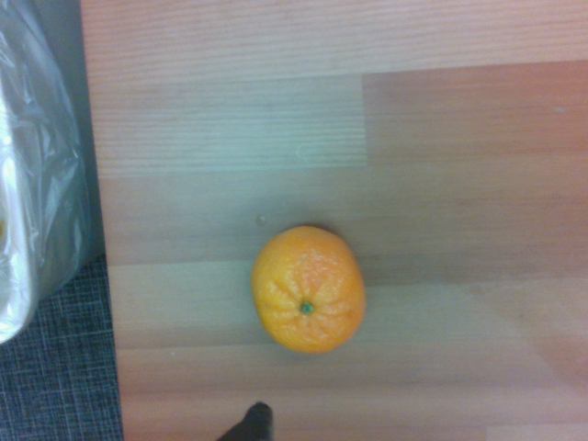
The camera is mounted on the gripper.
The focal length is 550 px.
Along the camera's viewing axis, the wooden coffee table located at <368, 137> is 261 mm out.
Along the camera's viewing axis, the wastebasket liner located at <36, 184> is 363 mm out.
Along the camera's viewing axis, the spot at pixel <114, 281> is 270 mm out.
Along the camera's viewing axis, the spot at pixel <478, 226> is 263 mm out.
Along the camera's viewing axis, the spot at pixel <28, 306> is 356 mm out.
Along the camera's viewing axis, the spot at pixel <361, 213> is 264 mm out.
